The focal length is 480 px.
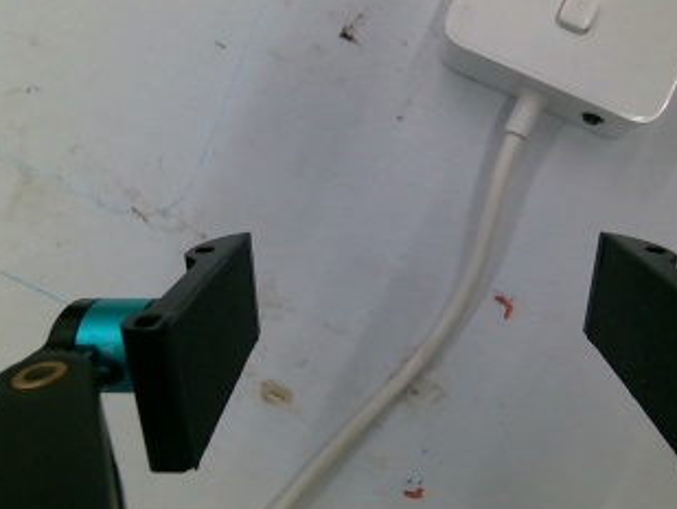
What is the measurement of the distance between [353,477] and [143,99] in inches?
7.90

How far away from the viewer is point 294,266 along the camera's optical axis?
22.0 centimetres

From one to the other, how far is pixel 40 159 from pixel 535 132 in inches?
9.06

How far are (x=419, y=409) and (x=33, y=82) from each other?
0.237 meters

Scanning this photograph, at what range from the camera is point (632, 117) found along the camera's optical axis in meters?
0.160

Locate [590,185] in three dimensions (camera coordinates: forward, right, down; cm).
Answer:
(19.2, 10.6, -2.9)

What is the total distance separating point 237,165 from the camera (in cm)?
22.1

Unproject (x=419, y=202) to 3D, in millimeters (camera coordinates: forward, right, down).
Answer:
(206, 36, -23)

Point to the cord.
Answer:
[465, 301]

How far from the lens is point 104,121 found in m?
0.233

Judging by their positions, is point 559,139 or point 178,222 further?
point 178,222

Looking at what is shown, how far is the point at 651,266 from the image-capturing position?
0.083 m

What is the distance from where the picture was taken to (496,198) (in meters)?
0.189

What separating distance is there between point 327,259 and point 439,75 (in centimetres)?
9.4

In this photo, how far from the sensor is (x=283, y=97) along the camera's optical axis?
8.45 inches

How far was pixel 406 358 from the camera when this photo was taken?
21.3cm

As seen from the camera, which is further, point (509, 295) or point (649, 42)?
point (509, 295)

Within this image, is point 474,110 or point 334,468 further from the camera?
point 334,468
